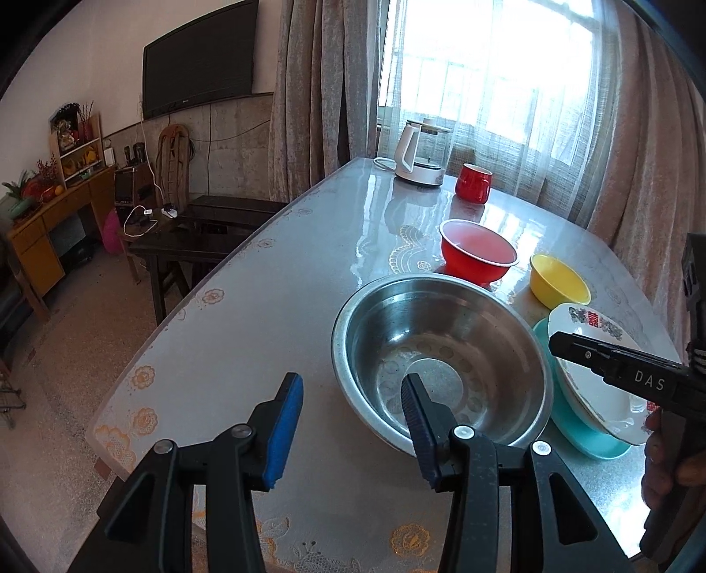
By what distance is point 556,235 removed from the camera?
0.559 metres

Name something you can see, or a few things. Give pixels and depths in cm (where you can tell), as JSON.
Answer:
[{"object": "dark side table", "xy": [193, 238], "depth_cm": 107.3}, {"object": "teal plate", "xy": [573, 423]}, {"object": "yellow bowl", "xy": [558, 280], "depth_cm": 35.1}, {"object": "red mug", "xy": [473, 182], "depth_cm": 56.0}, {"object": "steel bowl", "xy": [441, 357], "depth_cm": 24.0}, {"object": "red bowl", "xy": [478, 251]}]

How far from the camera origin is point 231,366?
0.217 m

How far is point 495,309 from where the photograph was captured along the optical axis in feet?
0.746

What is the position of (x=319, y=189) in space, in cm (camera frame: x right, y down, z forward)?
(-6.9, -25.6, 54.4)

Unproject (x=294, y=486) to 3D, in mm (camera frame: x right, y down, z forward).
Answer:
(-38, 121, 152)

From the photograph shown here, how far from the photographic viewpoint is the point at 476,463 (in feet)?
0.198

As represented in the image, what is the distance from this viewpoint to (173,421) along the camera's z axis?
17.0cm

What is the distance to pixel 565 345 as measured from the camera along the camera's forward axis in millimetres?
151

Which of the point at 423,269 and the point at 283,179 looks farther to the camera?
the point at 283,179

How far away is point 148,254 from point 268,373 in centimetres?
119.1

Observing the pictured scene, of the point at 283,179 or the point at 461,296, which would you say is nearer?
the point at 461,296

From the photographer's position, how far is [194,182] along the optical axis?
137.2cm

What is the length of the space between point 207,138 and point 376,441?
1.720 metres

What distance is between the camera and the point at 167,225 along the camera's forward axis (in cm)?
124.0

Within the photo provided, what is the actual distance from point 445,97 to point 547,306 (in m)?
1.006

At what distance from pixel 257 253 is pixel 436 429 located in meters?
0.328

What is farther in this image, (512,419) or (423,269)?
(423,269)
